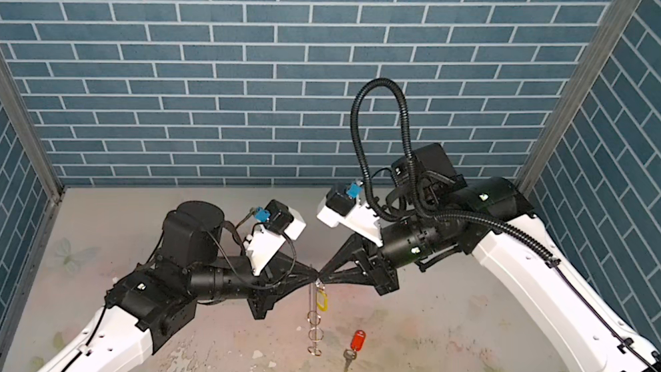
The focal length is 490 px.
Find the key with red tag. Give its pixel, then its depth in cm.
(357, 342), 96.5 cm
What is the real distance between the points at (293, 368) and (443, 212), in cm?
50.4
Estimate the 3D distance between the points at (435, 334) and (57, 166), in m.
0.969
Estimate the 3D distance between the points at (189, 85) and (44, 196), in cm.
49.8
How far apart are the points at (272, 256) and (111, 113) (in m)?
0.674
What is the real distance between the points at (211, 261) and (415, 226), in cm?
25.8
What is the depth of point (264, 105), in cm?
108.5
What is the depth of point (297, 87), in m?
1.047
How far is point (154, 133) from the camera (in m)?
1.141
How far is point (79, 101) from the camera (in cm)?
107.6
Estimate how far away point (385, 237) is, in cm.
63.4
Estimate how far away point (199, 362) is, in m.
0.941
